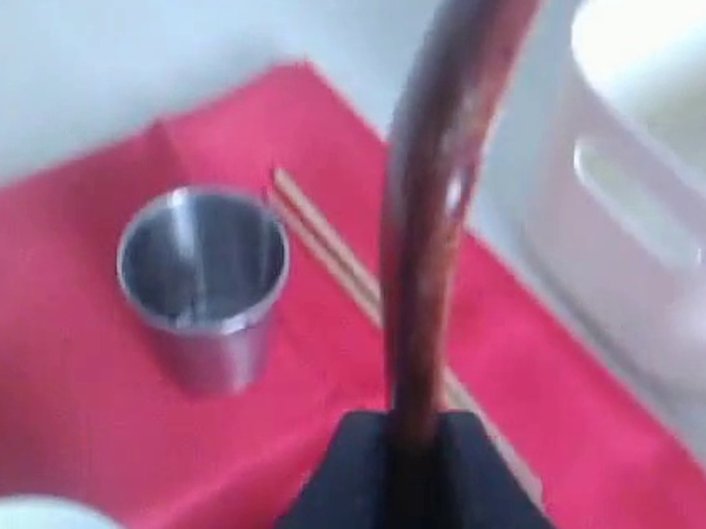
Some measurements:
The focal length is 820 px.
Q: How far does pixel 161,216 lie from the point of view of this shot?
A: About 15.7 in.
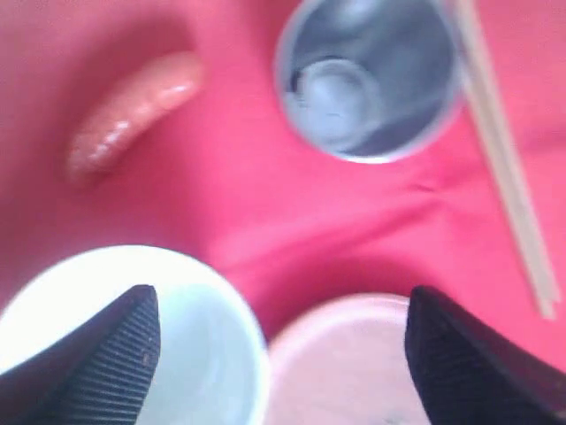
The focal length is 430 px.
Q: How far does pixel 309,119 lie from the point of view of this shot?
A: About 10.1 in.
